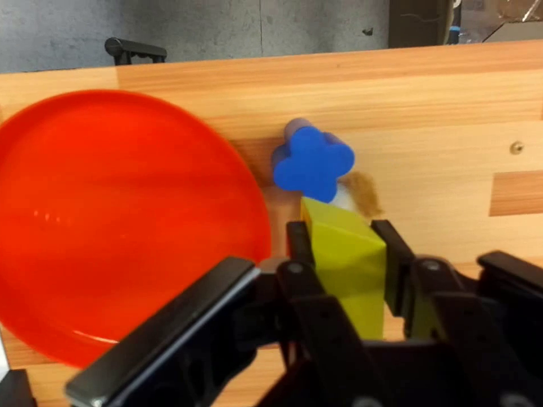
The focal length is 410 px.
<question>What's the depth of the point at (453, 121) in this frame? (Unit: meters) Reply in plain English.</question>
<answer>0.257 meters, roughly.</answer>
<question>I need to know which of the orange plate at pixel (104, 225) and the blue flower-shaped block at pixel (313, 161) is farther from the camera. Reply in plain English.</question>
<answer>The orange plate, it's more distant.</answer>
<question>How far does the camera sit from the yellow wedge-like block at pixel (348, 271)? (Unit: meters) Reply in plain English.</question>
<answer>Its depth is about 0.149 meters.</answer>
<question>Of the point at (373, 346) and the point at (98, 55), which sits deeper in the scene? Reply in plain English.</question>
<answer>The point at (98, 55), I'd say.</answer>
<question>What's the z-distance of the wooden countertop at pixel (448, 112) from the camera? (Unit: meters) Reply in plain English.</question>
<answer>I'd say 0.255 meters.</answer>
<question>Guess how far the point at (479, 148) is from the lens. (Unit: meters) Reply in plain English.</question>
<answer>Depth: 0.262 meters.</answer>
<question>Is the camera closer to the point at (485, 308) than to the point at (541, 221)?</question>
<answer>Yep.</answer>
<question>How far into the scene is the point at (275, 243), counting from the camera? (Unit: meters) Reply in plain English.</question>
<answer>It's 0.275 meters away.</answer>
